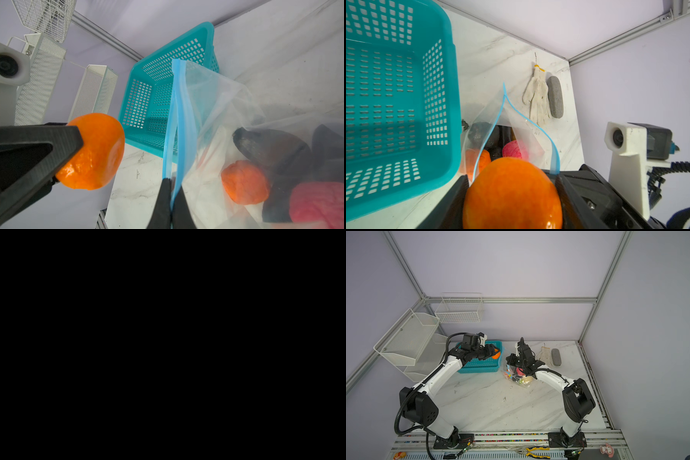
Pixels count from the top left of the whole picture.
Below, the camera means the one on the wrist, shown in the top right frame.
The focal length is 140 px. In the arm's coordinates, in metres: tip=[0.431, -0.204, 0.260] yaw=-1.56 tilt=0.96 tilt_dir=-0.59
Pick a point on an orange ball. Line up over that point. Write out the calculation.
Orange ball: at (512, 194)
Spot straight below the gripper: (511, 185)
Offset right in the picture: about -0.014 m
Offset up in the picture: about 0.001 m
Picture right, in the arm's axes = (cos(yaw), sin(yaw)) = (cos(-1.56), sin(-1.56)) = (0.011, -1.000)
Picture up, in the arm's axes = (-sin(yaw), cos(yaw)) = (1.000, 0.011)
Move = offset right * picture right + offset up * picture up = -0.014 * (0.011, -1.000) + 0.001 * (1.000, 0.011) = (0.001, 0.014) m
Goal = tip + move = (0.431, -0.204) + (0.001, 0.014) = (0.432, -0.190) m
Distance to move = sqrt(0.001^2 + 0.014^2) = 0.014 m
Lined up already (within 0.02 m)? 0.014 < 0.02, so yes
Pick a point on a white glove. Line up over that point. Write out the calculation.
White glove: at (538, 97)
Spot straight below the gripper: (511, 185)
Offset right in the picture: about 0.305 m
Offset up in the picture: about 0.191 m
Picture right, in the arm's axes = (cos(yaw), sin(yaw)) = (cos(-1.56), sin(-1.56)) = (0.011, -1.000)
Picture up, in the arm's axes = (-sin(yaw), cos(yaw)) = (1.000, 0.011)
Move = offset right * picture right + offset up * picture up = 0.305 * (0.011, -1.000) + 0.191 * (1.000, 0.011) = (0.194, -0.303) m
Goal = tip + move = (0.431, -0.204) + (0.194, -0.303) = (0.625, -0.507) m
Distance to move = sqrt(0.194^2 + (-0.303)^2) = 0.360 m
Lined up already (within 0.02 m)? 0.360 >= 0.02, so no
